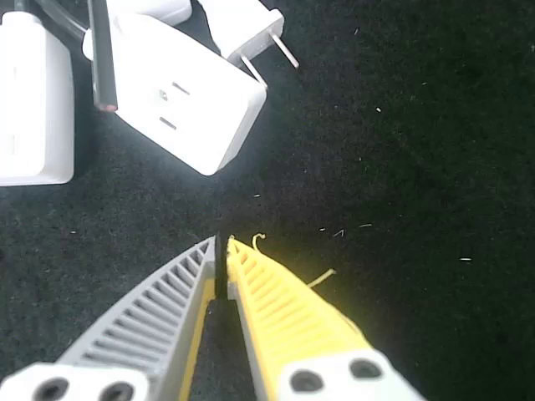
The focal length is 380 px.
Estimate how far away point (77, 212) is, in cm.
13.0
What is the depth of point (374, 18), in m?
0.131
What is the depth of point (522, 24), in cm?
13.0
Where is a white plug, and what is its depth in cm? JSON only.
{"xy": [36, 71], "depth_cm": 11.4}
